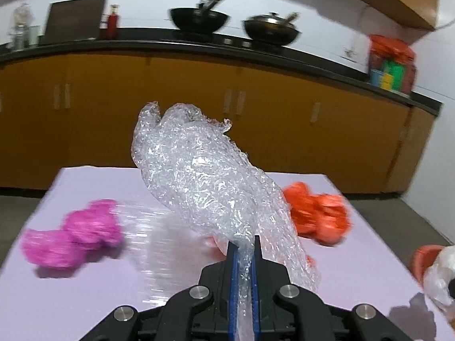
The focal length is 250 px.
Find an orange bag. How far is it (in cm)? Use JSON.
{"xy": [319, 217], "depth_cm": 35.0}
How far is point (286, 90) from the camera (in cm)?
105.0
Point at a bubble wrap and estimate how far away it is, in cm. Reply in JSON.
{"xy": [191, 165], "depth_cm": 12.4}
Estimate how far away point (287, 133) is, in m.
1.163
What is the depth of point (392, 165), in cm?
148.3
